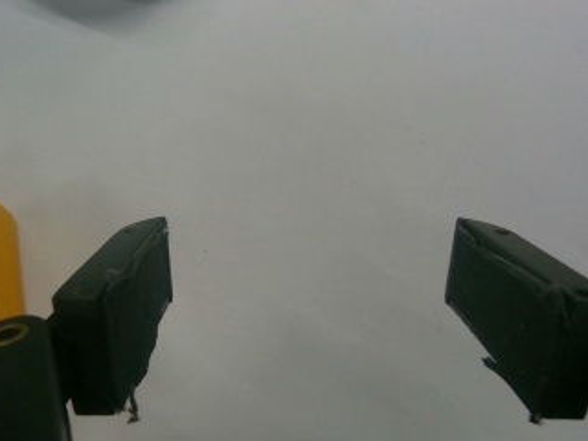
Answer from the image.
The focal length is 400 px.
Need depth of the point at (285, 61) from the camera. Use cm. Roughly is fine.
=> Around 23 cm.
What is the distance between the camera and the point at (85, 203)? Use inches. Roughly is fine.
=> The point at (85, 203) sits about 8 in away.
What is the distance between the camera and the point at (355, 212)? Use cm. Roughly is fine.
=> The depth is 19 cm.
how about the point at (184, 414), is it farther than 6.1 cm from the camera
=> yes
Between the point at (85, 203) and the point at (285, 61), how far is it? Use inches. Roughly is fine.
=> I get 5 in.
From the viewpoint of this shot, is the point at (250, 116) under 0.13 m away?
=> no
